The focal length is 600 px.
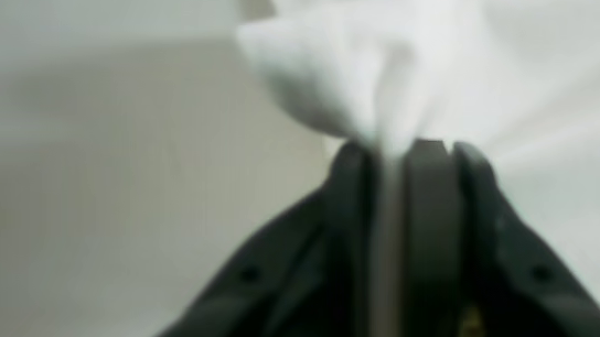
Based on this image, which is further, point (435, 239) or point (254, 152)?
point (254, 152)

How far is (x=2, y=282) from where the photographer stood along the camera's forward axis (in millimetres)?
277

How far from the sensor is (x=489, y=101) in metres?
0.162

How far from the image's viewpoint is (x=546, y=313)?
0.233 feet

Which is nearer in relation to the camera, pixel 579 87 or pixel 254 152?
pixel 579 87

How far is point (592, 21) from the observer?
0.519 ft

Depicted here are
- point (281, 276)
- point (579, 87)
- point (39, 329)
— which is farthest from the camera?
point (39, 329)

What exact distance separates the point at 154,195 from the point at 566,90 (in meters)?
0.153

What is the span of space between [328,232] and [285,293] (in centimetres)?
1.4

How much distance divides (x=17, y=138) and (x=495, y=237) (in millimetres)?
220

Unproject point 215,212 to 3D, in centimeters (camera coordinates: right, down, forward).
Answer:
(-3.0, 1.7, 23.0)

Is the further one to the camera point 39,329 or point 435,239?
point 39,329

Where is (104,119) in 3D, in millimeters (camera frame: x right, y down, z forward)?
(-70, -17, 240)

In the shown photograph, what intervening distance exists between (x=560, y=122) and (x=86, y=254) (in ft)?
0.625

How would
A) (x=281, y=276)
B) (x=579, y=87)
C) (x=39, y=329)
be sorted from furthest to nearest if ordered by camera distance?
(x=39, y=329), (x=579, y=87), (x=281, y=276)

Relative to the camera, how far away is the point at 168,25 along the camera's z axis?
221 mm

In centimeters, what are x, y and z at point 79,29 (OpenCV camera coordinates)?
(-7.6, -4.9, 23.6)

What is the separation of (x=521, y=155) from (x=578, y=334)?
0.105m

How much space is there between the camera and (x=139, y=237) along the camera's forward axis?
245 mm

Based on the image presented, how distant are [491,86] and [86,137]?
0.511 feet

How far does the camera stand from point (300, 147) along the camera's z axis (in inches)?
8.24

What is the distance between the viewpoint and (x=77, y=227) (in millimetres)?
256

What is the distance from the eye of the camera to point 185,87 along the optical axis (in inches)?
8.81
